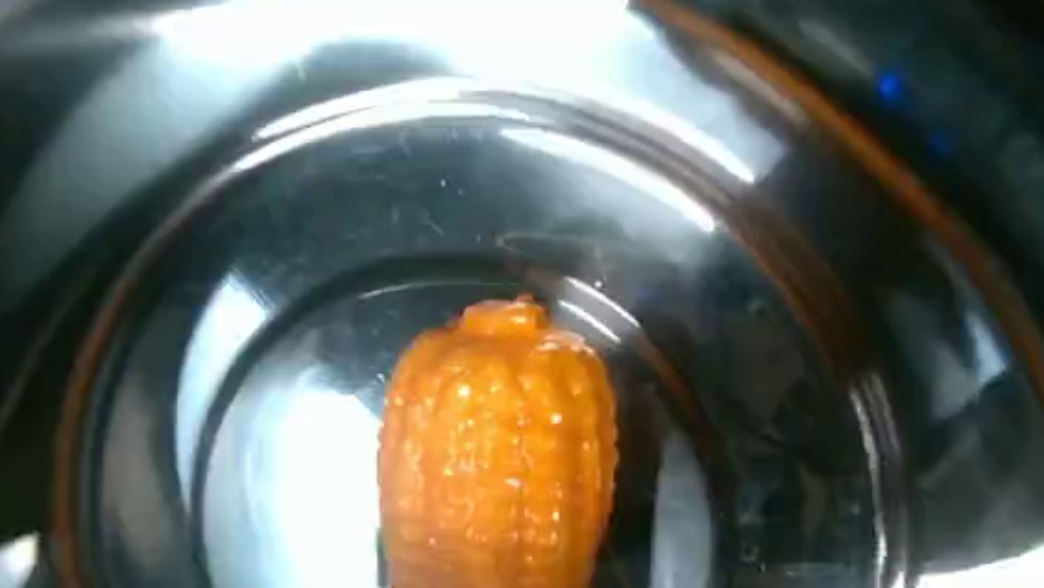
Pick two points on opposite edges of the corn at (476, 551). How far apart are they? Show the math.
True size ~ 3.8 cm
Endpoints: (385, 551), (597, 551)
Size in pixels = 597 - 385 = 212 px
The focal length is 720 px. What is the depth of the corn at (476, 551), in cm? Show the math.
Distance = focal length * true size / size in pixels = 720 * 3.8 / 212 = 12.9 cm
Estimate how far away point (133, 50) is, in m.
0.143
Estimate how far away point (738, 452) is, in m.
0.167
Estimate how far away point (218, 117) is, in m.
0.157
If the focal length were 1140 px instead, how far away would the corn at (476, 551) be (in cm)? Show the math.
Distance = focal length * true size / size in pixels = 1140 * 3.8 / 212 = 20.4 cm
